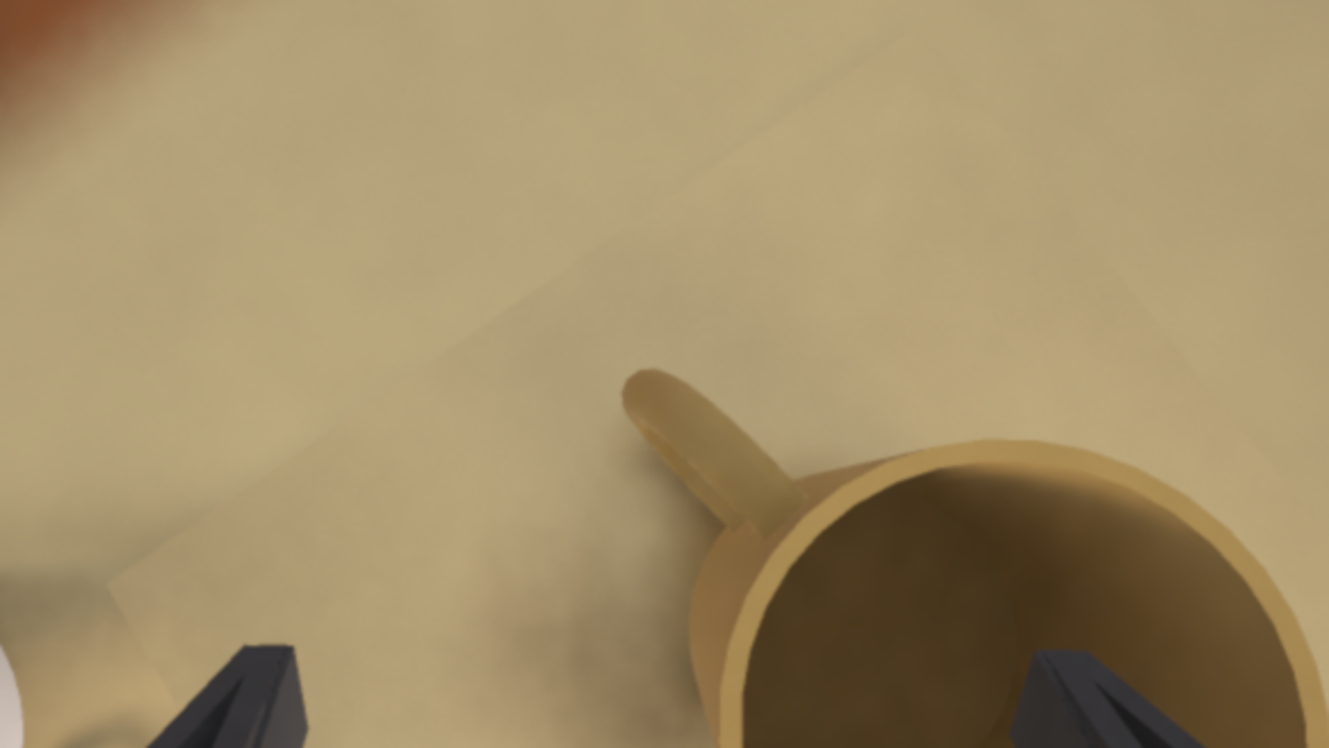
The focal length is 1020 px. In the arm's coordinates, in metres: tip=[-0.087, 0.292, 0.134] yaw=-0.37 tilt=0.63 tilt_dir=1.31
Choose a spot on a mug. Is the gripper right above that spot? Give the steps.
Mug: pixel (938, 685)
Going straight down, the gripper lands at: (653, 590)
Gap right in the picture ≈ 0.066 m
Gap up in the picture ≈ -0.021 m
Picture right, in the arm's axes = (cos(yaw), sin(yaw)) = (cos(-0.37), sin(-0.37)) = (0.932, -0.362)
Picture up, in the arm's axes = (-sin(yaw), cos(yaw)) = (0.362, 0.932)
Move = gap right × picture right + gap up × picture up = 0.066 × (0.932, -0.362) + (-0.021) × (0.362, 0.932) = (0.054, -0.043) m
Target = tip + move = (-0.087, 0.292) + (0.054, -0.043) = (-0.033, 0.249) m
Distance to move = √(0.054² + (-0.043)²) = 0.069 m
Lined up (within 0.02 m)? 0.069 ≥ 0.02, so no
